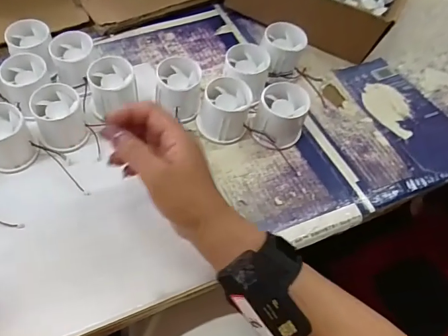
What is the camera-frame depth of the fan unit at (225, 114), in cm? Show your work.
Edge pixels: (234, 78), (215, 143)
Physical size parallel to the image plane ≈ 7.6 cm
Size in pixels = √((234 - 215)² + (143 - 78)²) = 68 px
Focal length ≈ 380 px
Distance = focal length × physical size / size in pixels = 380 × 7.6 / 68 = 42.5 cm
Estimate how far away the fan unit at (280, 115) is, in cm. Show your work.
Edge pixels: (291, 82), (269, 147)
Physical size parallel to the image plane ≈ 7.7 cm
Size in pixels = √((291 - 269)² + (147 - 82)²) = 69 px
Distance = focal length × physical size / size in pixels = 380 × 7.7 / 69 = 42.4 cm
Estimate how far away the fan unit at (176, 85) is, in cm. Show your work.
Edge pixels: (181, 56), (181, 122)
Physical size parallel to the image plane ≈ 7.6 cm
Size in pixels = 122 - 56 = 66 px
Distance = focal length × physical size / size in pixels = 380 × 7.6 / 66 = 43.8 cm
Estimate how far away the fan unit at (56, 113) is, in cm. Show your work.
Edge pixels: (46, 84), (73, 151)
Physical size parallel to the image plane ≈ 7.9 cm
Size in pixels = √((73 - 46)² + (151 - 84)²) = 72 px
Distance = focal length × physical size / size in pixels = 380 × 7.9 / 72 = 41.7 cm
